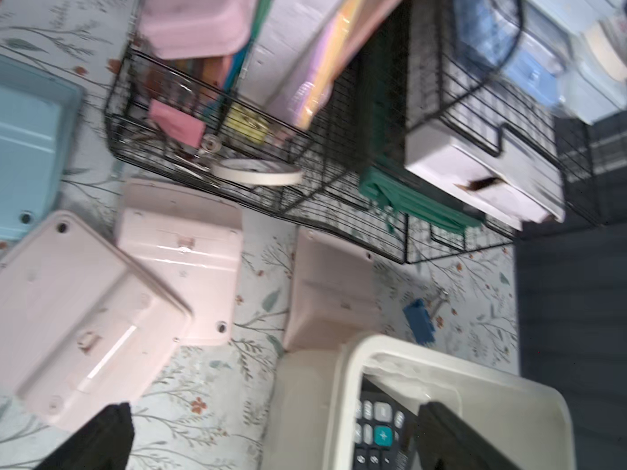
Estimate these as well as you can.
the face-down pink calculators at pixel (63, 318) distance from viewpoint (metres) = 0.198
